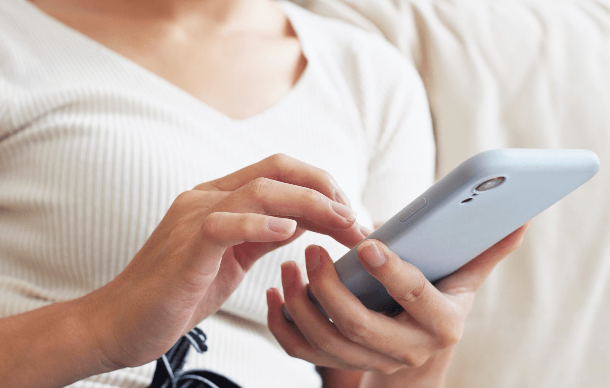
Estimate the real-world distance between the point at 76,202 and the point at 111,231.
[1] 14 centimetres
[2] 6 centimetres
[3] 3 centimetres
3
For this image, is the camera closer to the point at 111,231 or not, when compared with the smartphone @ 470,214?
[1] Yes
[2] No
2
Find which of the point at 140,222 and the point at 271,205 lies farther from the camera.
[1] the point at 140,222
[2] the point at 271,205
1
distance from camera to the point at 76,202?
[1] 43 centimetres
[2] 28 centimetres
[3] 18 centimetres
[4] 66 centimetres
1
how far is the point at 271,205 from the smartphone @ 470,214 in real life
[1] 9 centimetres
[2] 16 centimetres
1
